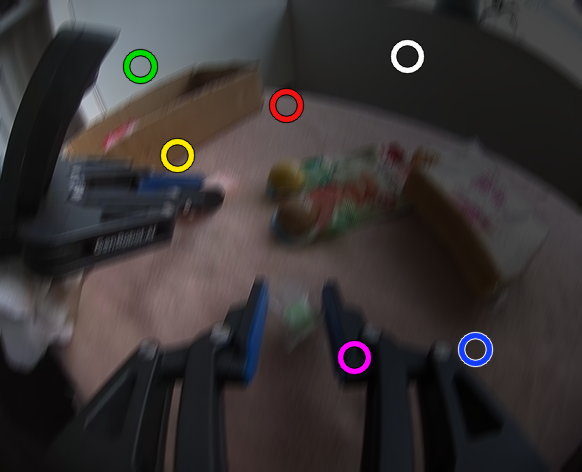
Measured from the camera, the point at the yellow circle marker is 0.225 m away.
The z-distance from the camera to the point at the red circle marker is 0.287 m.
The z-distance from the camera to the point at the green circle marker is 0.296 m.
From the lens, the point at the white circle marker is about 0.456 m away.
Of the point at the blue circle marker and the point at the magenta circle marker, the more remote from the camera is the point at the blue circle marker.
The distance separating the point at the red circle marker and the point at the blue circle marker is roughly 0.326 m.
